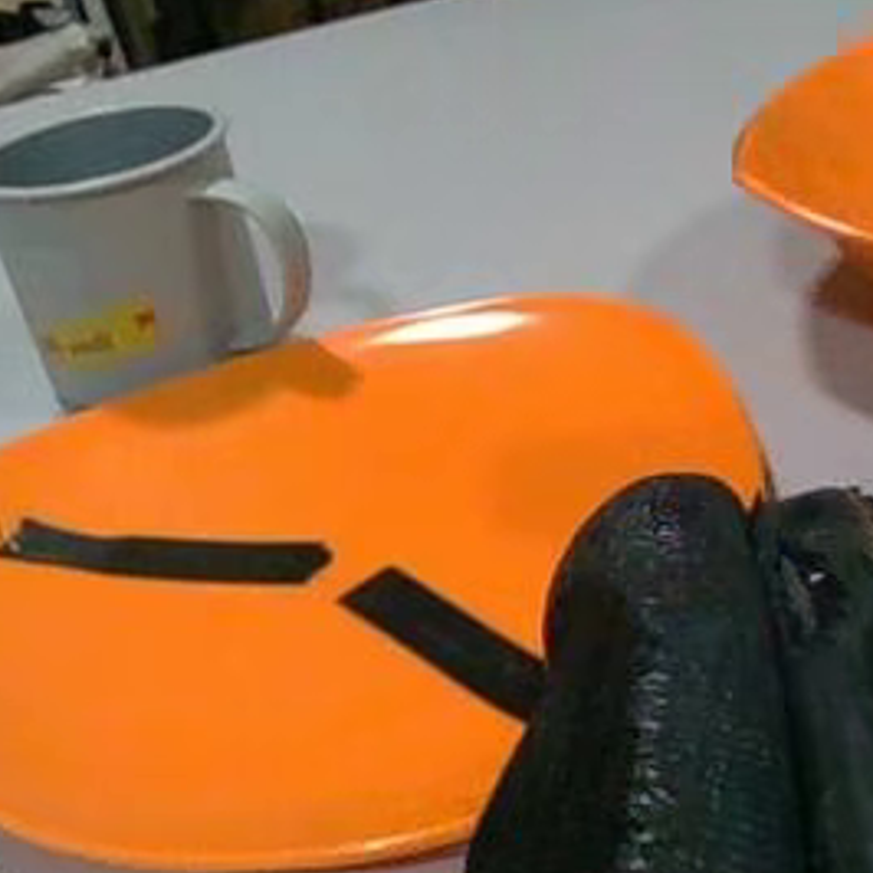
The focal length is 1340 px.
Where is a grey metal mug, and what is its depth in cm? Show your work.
Position in the image: (119, 211)
Edge pixels: (13, 289), (268, 193)
Span in pixels = √((268 - 13)² + (289 - 193)²) = 272 px
Physical span ≈ 8.3 cm
Depth = focal length × physical span / span in pixels = 1340 × 8.3 / 272 = 40.9 cm
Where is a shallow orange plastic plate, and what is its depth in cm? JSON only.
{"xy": [142, 720], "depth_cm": 29.8}
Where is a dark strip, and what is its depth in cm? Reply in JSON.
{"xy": [280, 562], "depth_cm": 34.7}
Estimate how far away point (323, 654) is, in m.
0.314
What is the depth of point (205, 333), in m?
0.416
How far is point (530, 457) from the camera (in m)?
0.377
